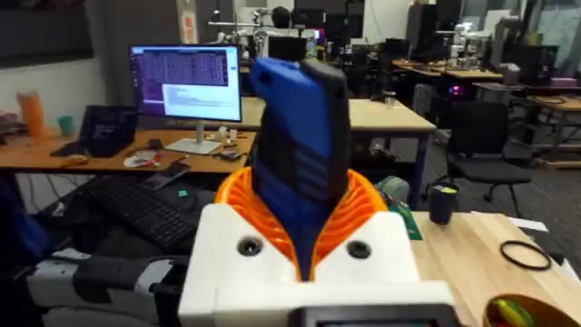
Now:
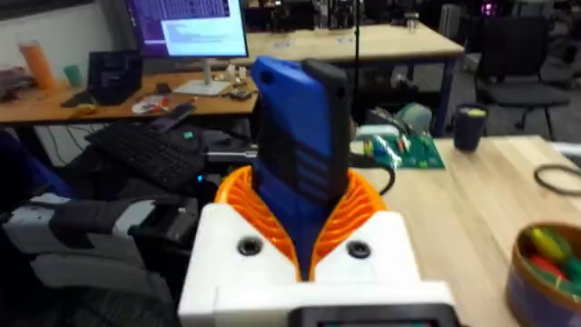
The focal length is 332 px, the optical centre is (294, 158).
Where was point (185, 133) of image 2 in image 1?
[180, 192]
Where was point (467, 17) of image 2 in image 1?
[438, 97]
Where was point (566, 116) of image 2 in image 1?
[528, 193]
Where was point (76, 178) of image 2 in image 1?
[58, 229]
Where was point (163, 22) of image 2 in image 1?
[165, 85]
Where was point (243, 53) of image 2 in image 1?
[237, 118]
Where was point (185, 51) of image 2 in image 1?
[182, 112]
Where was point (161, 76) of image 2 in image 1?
[154, 133]
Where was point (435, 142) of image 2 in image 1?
[412, 213]
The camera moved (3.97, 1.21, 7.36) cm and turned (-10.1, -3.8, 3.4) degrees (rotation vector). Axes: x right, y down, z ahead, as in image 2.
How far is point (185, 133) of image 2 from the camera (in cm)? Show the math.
In image 1: (180, 192)
Lens distortion: small
With the camera's turn undone = (180, 192) rotated by (10.1, 3.8, -3.4) degrees = (205, 139)
Shift in x = 205 - 185 = 20 px
Pixels from centre = 205 - 294 = -89 px
Depth = (focal length × move right - pixels from centre × move ahead) / shift = (332 × 3.97 - (-89) × 7.36) / 20 = (1318.04 - (-655.04)) / 20 = 1973.08 / 20 = 98.7 cm
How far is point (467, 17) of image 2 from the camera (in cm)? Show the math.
In image 1: (438, 97)
Lens distortion: small
With the camera's turn undone = (438, 97) rotated by (10.1, 3.8, -3.4) degrees = (468, 21)
Shift in y = 21 - 17 = 4 px, too small to triangulate
Depth by eye ≈ 396.9 cm
